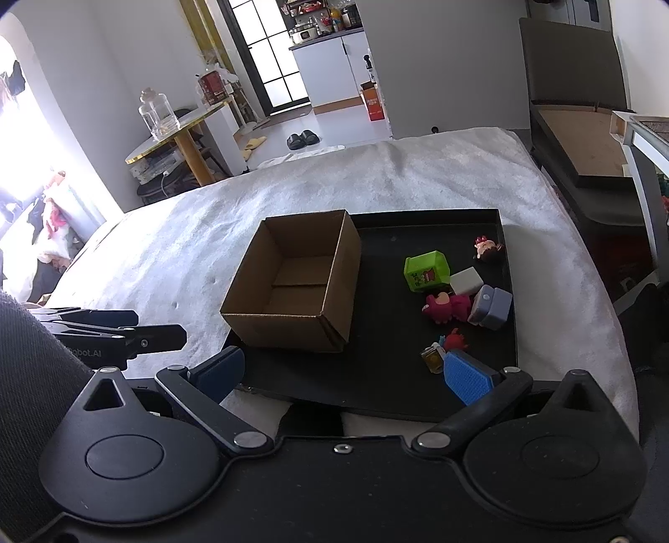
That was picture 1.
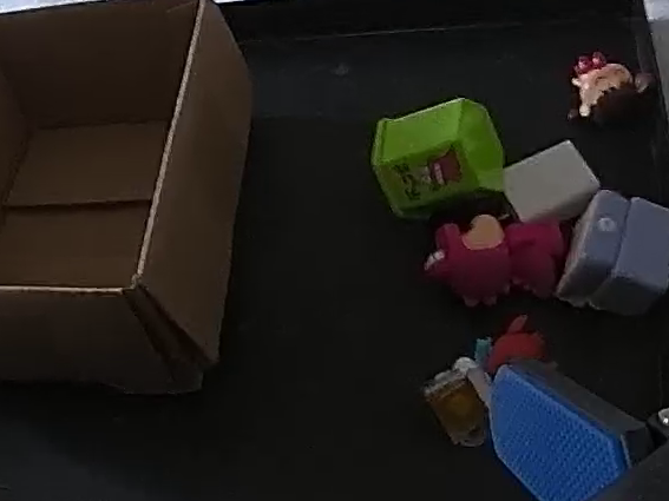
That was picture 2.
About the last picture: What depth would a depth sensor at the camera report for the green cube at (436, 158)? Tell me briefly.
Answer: It's about 37.9cm away.
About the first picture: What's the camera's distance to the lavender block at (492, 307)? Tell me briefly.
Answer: I'd estimate 33.3cm.
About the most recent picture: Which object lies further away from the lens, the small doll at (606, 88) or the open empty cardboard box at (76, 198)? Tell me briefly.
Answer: It would be the open empty cardboard box.
